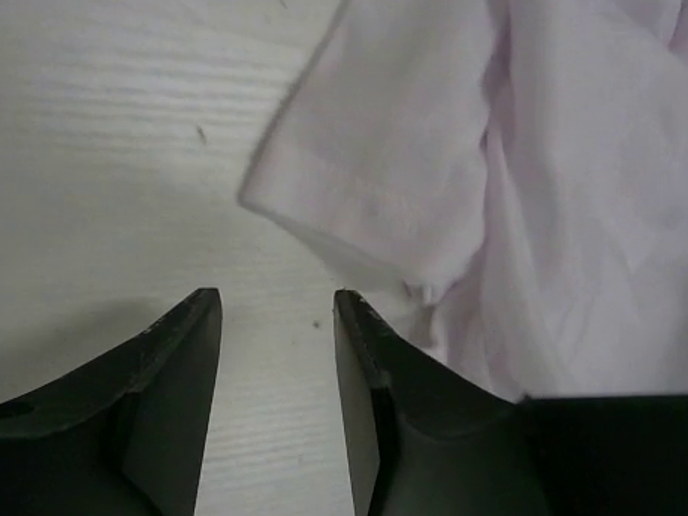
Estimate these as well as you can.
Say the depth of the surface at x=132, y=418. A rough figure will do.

Approximately 3 inches

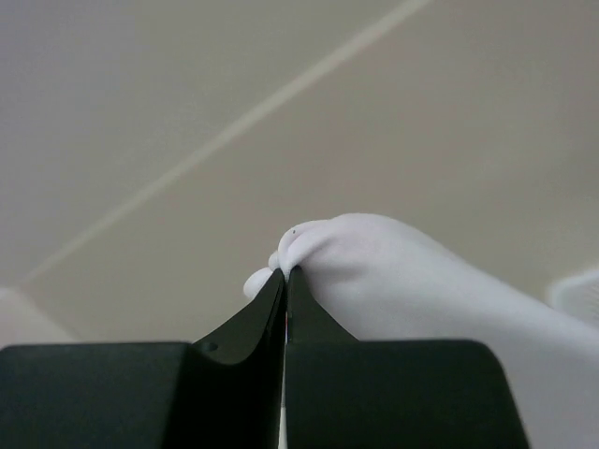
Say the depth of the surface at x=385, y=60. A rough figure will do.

Approximately 16 inches

